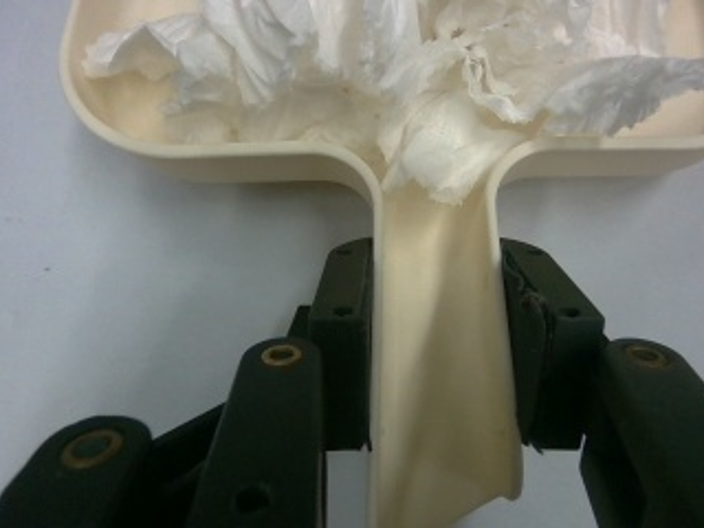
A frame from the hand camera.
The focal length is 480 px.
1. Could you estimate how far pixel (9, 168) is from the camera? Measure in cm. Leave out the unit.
14.7
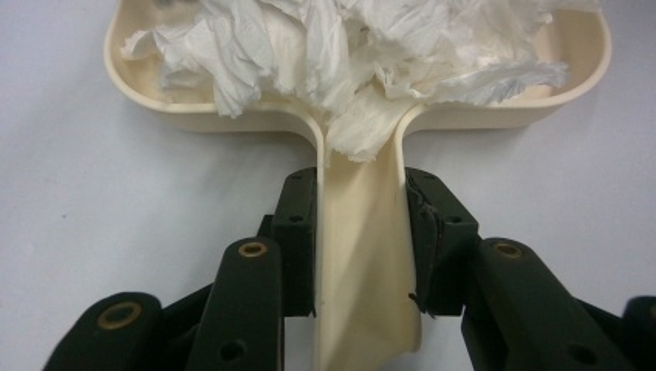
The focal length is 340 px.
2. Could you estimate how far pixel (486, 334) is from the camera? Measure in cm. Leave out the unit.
6.2
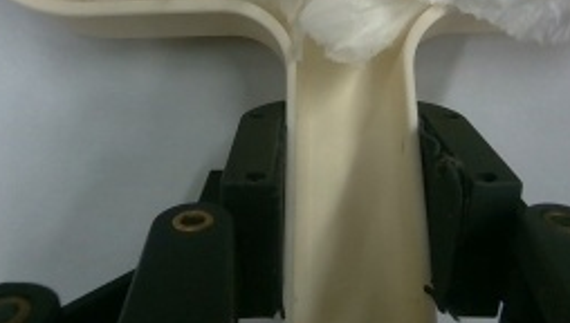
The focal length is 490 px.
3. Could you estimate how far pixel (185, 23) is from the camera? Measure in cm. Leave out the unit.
9.4
